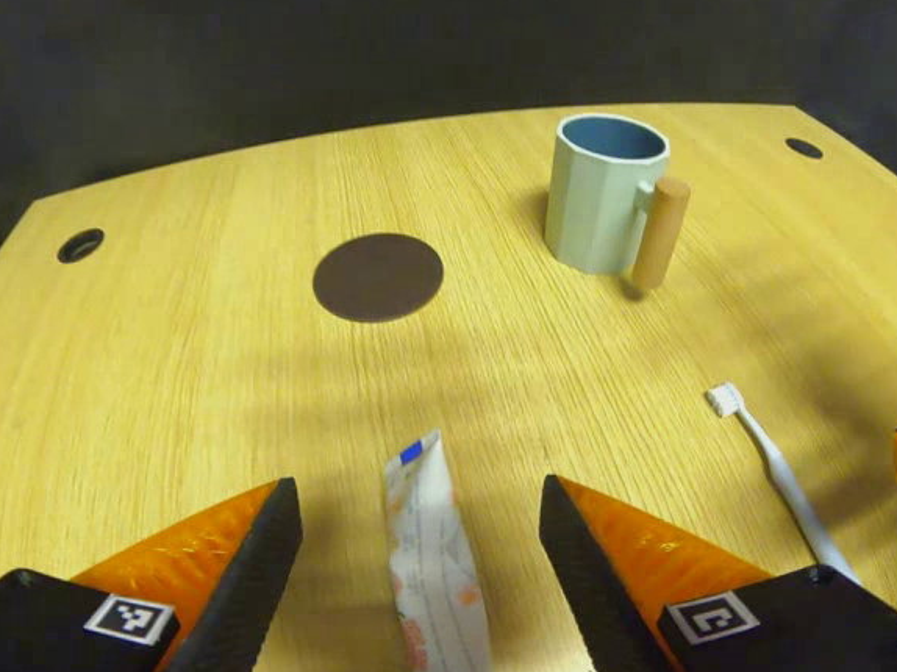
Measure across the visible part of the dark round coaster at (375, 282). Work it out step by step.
Actual span ~ 8.5 cm
Opposite edges: (313, 277), (443, 277)
Span in pixels = 443 - 313 = 130 px
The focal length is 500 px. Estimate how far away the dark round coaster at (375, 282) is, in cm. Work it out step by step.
Distance = focal length * actual span / span in pixels = 500 * 8.5 / 130 = 32.7 cm
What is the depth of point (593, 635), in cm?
8.4
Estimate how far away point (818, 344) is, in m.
0.239
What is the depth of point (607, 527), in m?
0.110
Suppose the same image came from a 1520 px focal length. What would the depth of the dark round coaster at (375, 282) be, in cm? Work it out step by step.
Distance = focal length * actual span / span in pixels = 1520 * 8.5 / 130 = 99.4 cm
